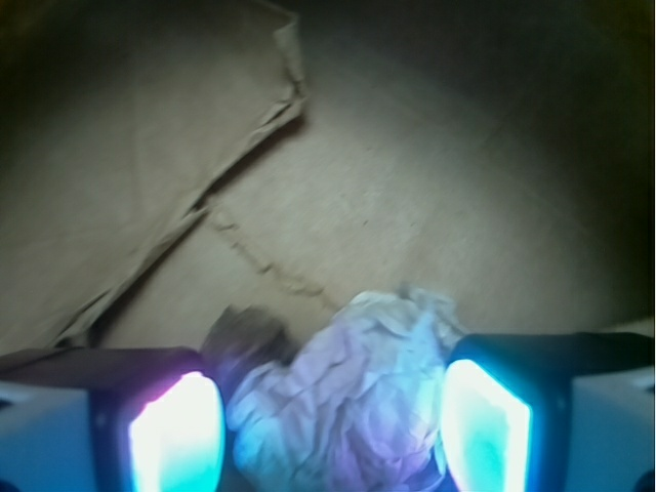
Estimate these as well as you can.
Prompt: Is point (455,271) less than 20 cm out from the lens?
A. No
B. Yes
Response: B.

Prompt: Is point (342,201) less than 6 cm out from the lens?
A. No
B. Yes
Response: A.

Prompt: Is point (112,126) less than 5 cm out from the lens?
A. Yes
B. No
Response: B.

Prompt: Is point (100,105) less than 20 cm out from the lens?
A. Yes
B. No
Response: A.

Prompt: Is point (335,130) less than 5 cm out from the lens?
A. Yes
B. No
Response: B.

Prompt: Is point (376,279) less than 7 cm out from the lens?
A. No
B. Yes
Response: A.

